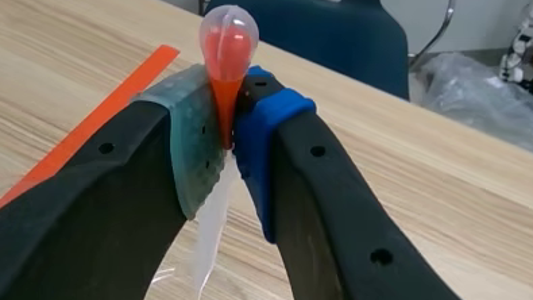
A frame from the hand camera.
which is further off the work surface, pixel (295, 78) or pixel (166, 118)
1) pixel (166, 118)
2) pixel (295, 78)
1
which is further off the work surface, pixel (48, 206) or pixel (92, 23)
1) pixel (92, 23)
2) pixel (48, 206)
2
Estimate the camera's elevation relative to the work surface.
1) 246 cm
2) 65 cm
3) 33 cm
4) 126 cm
3
